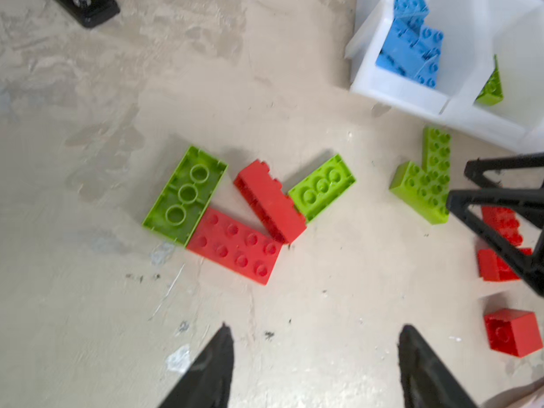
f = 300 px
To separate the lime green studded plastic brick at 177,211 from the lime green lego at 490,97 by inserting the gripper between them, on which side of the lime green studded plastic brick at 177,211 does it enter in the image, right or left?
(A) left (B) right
B
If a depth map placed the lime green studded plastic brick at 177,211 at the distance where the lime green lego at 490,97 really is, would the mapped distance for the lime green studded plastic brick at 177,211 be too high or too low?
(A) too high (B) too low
A
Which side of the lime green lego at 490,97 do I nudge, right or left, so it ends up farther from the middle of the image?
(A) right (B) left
B
